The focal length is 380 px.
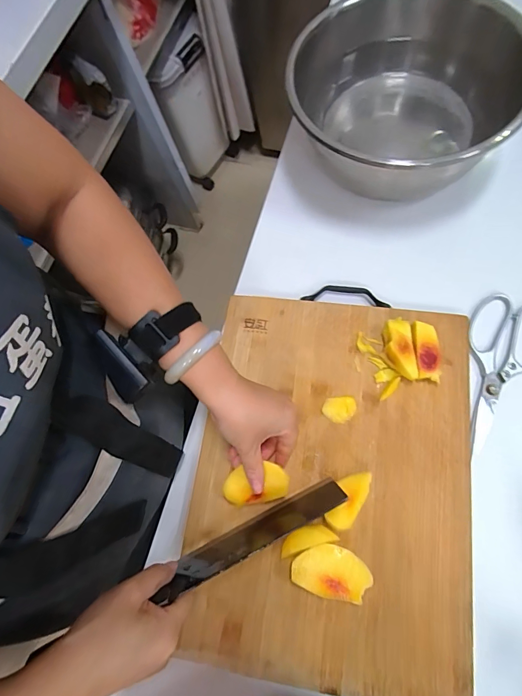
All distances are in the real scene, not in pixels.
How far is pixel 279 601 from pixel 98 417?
0.844 ft

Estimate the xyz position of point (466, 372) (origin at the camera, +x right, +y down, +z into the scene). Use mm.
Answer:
(241, 28, 431)

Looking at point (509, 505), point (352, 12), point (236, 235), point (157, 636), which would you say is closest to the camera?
point (157, 636)

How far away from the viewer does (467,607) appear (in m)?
0.353

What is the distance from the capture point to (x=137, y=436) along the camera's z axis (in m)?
0.343

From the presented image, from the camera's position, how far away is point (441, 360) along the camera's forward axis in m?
0.423

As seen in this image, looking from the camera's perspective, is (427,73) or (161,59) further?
(161,59)

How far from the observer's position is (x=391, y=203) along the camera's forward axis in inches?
20.51

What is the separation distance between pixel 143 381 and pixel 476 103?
54.9 centimetres

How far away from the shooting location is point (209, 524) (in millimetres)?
414

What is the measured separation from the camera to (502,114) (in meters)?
0.481

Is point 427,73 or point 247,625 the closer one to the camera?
point 247,625

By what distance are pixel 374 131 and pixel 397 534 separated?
553 mm

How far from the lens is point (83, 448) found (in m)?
0.314

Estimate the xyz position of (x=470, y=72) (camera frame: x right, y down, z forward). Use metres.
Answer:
(0.275, -0.361, 0.481)

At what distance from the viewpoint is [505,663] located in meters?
0.353

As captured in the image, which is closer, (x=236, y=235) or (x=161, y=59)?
(x=161, y=59)

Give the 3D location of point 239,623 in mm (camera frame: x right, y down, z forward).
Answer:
(-21, 277, 381)

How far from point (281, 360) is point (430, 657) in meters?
0.323

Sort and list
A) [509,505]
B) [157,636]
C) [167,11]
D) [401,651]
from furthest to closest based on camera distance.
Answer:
[167,11], [509,505], [401,651], [157,636]

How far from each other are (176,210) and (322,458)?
132.1 cm

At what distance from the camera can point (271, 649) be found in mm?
374

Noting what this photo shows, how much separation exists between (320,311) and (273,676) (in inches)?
15.15
